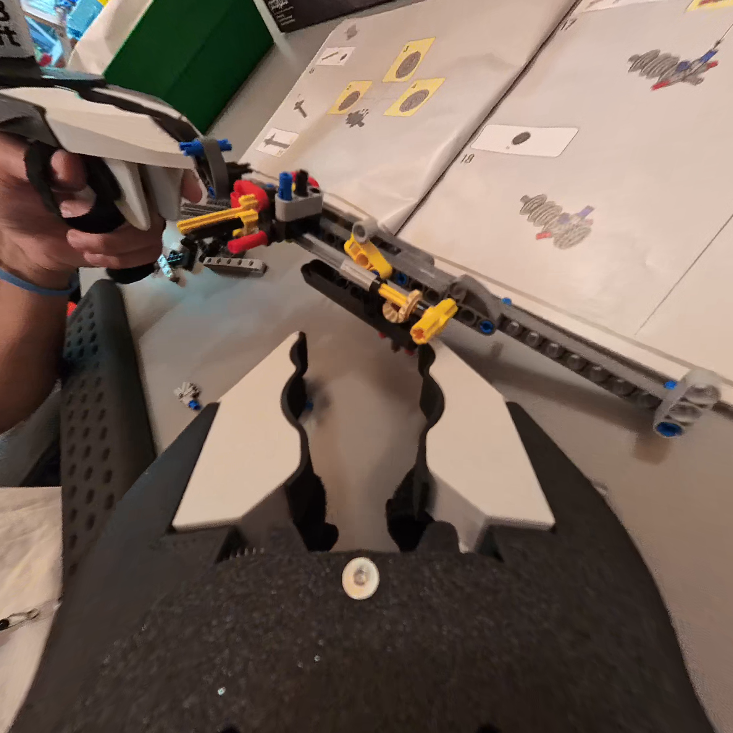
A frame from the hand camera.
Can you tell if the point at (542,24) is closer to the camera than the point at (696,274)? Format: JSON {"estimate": false}
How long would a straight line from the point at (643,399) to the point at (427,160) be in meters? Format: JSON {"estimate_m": 0.171}
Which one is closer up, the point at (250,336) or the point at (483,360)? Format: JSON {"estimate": "point at (483,360)"}
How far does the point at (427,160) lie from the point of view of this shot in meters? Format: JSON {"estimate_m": 0.188}
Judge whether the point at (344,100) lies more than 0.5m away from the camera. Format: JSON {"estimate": false}
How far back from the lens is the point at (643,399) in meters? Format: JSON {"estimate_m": 0.100}
